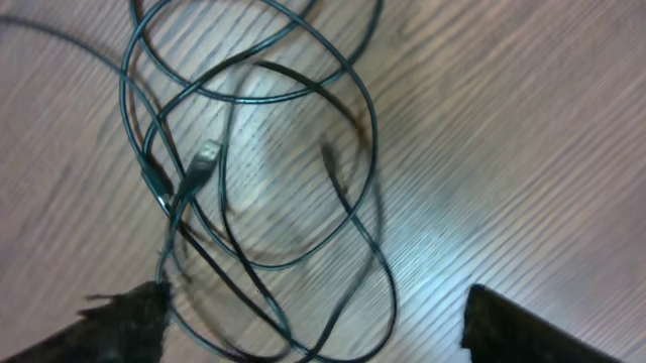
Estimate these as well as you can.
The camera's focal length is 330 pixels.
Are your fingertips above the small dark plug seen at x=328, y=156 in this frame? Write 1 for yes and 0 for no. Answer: 0.
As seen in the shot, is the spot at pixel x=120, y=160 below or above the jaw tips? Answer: In the shot, the spot at pixel x=120, y=160 is above the jaw tips.
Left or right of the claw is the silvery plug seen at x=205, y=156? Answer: Should be left.
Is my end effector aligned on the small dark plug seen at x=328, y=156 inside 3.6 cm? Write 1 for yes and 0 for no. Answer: 1
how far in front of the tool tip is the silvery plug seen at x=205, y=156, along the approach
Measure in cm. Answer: 16.6 cm.
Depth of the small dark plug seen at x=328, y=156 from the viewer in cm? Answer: Somewhere near 25.7 cm.
